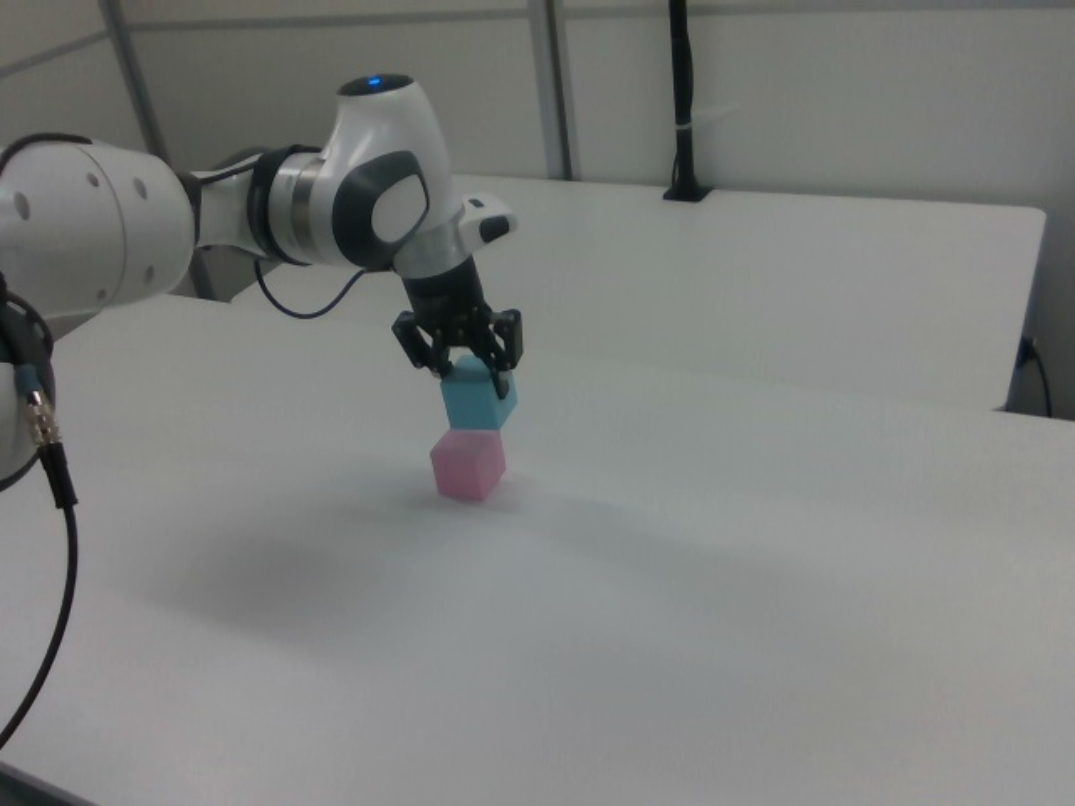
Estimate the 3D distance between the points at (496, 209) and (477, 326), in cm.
12.3
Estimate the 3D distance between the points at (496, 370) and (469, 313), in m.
0.074
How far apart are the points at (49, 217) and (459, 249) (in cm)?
42.6
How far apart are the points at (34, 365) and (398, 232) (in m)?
0.372
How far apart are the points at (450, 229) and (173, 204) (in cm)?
32.2
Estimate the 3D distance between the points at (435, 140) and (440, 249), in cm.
10.1
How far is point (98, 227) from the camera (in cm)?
63.6
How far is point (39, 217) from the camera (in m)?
0.608
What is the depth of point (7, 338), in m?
0.558
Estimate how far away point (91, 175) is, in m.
0.643
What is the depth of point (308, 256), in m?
0.888
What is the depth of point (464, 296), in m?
1.008
